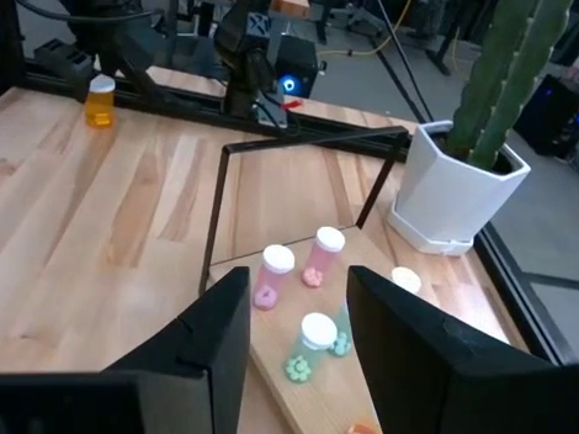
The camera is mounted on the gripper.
What's the depth of the white cap seen at (279, 257) in this frame? Answer: about 32.7 cm
How far does the small bottle seen at (330, 241) sit from the gripper fingertips? Answer: about 25.0 cm
